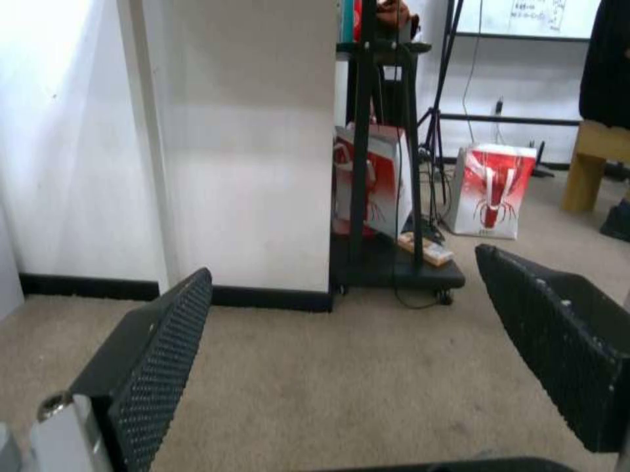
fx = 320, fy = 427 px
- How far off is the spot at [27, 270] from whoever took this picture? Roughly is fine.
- Around 1.0 m.
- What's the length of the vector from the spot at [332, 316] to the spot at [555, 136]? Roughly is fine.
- 2.8 m or so.
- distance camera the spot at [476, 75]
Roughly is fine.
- Close to 2.7 m.
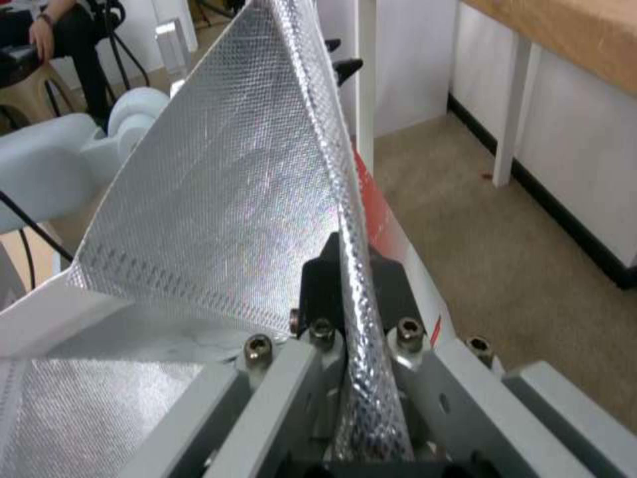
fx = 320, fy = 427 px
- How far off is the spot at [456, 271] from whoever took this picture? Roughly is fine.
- Around 1.0 m.
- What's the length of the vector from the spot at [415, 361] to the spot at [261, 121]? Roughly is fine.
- 0.1 m or so.
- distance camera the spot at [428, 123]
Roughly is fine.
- Close to 1.5 m.
